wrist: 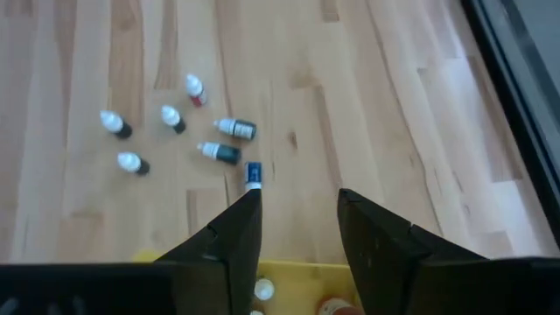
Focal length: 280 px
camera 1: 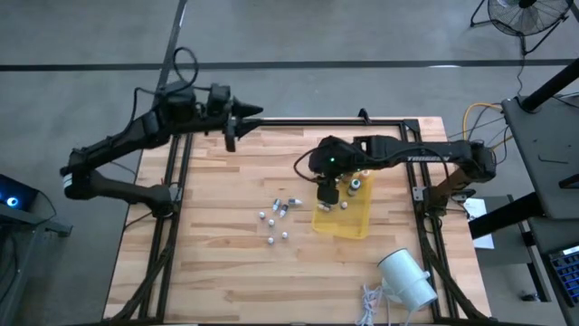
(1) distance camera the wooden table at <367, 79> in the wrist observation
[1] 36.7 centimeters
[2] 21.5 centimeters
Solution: [1] 36.7 centimeters
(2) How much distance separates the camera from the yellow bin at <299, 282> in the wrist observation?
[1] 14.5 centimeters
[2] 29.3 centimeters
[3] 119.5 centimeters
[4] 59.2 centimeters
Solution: [2] 29.3 centimeters
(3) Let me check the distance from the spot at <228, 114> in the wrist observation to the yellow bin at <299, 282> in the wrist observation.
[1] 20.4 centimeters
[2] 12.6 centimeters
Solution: [1] 20.4 centimeters
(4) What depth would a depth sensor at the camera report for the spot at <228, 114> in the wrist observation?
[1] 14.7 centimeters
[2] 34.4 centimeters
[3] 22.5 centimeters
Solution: [2] 34.4 centimeters
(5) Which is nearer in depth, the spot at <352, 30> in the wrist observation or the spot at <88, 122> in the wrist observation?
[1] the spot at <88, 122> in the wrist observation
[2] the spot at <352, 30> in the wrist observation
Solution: [1] the spot at <88, 122> in the wrist observation
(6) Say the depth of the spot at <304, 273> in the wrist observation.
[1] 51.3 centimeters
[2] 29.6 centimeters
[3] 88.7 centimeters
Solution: [2] 29.6 centimeters
